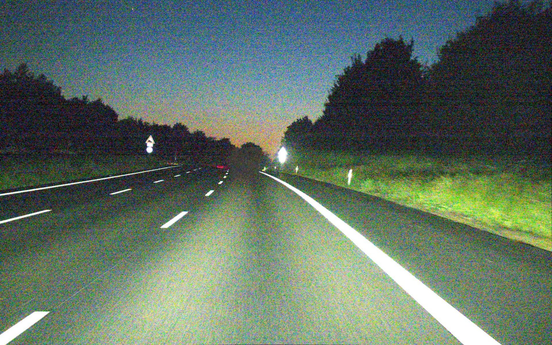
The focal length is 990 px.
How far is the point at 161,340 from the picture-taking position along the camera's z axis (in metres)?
8.19

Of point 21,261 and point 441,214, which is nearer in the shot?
point 21,261

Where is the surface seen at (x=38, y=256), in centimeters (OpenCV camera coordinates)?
(-352, 129, 1467)

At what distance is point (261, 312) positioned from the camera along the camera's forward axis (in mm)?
9628

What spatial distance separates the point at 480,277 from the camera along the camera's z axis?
12759mm

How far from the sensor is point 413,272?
13112mm

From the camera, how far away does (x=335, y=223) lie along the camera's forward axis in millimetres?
22904

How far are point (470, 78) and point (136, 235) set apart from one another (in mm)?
29673

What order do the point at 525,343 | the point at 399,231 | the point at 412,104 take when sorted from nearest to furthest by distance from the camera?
the point at 525,343 → the point at 399,231 → the point at 412,104

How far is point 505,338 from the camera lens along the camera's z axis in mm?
7930

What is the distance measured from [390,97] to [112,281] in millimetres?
67534

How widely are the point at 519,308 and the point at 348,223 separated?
12635 millimetres

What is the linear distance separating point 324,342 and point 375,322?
1.24m

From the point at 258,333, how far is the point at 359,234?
36.1 ft

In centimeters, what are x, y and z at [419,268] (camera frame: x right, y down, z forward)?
(200, 137, 1356)

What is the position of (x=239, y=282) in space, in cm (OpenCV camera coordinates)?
(-42, 137, 1203)

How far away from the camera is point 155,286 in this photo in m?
11.5

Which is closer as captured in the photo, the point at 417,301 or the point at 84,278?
the point at 417,301

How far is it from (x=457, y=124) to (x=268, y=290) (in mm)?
35048

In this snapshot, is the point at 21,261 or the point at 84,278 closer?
the point at 84,278

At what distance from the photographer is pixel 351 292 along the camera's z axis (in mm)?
11225

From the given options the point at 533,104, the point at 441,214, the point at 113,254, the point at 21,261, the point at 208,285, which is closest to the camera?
the point at 208,285

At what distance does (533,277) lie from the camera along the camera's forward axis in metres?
12.6
